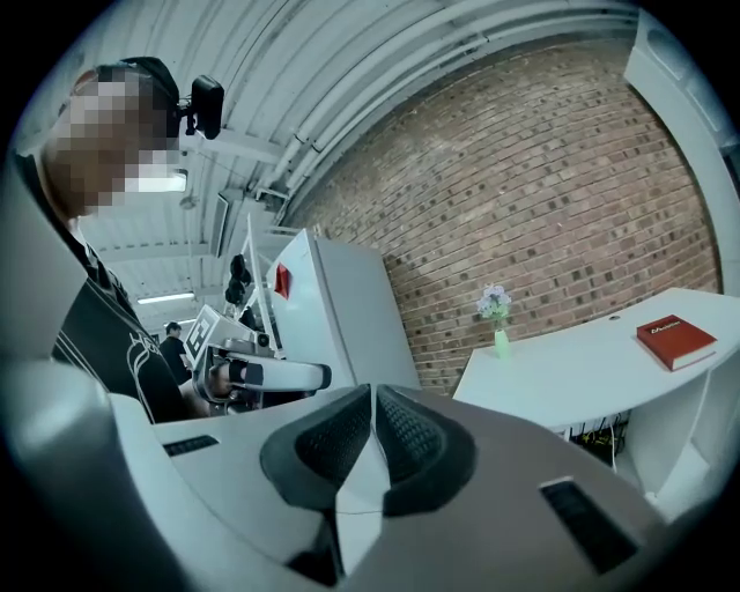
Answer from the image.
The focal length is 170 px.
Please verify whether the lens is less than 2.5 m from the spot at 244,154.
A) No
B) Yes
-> B
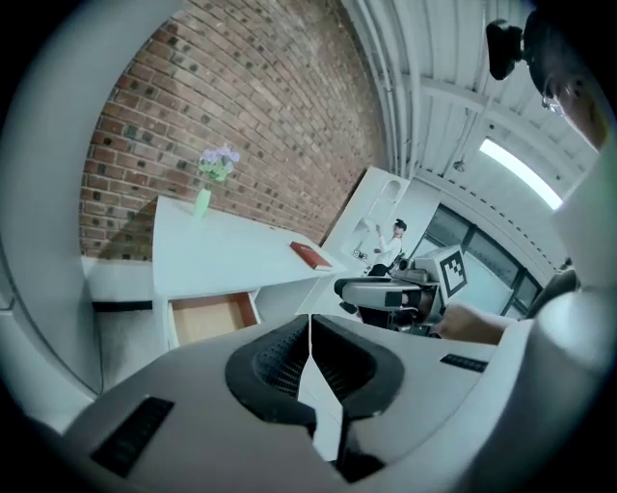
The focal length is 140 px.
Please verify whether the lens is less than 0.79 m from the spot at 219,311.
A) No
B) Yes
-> B
